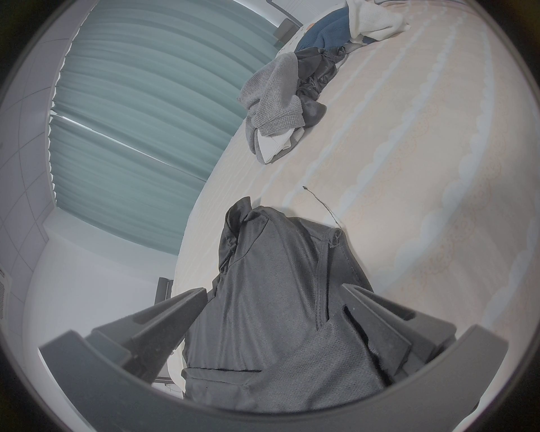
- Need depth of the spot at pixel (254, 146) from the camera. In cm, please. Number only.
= 36.8
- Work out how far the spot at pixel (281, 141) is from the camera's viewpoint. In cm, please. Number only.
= 24.1
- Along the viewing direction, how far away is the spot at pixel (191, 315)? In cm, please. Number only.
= 7.0
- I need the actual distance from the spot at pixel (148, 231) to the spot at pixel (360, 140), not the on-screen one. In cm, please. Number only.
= 248.1
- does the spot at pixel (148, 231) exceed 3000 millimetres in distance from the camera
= No.
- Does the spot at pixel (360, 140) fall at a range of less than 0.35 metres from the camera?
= Yes.
